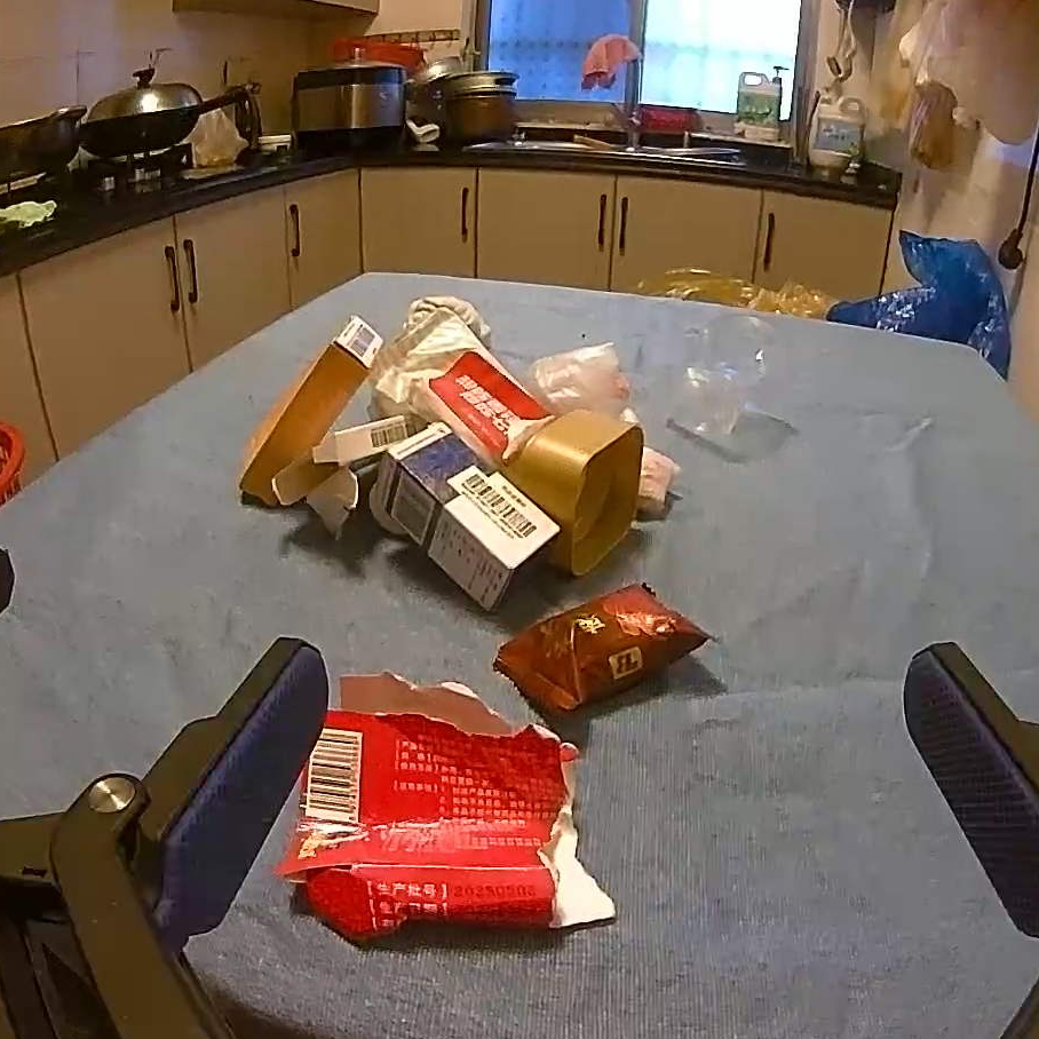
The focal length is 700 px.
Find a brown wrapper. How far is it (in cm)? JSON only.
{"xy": [605, 645], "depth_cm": 24.1}
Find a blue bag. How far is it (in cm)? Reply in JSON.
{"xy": [961, 306], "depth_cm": 90.9}
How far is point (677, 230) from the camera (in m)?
1.711
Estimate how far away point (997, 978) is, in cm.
14.2
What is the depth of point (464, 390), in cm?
35.8
